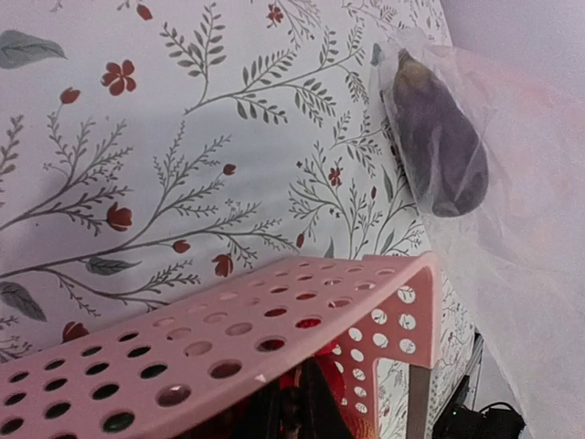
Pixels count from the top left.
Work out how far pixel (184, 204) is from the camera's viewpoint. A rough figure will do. 14 centimeters.
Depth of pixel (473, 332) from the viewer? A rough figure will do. 49 centimeters.
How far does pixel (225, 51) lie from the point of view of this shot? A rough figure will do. 15 centimeters.
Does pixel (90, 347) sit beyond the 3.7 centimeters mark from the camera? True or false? True.
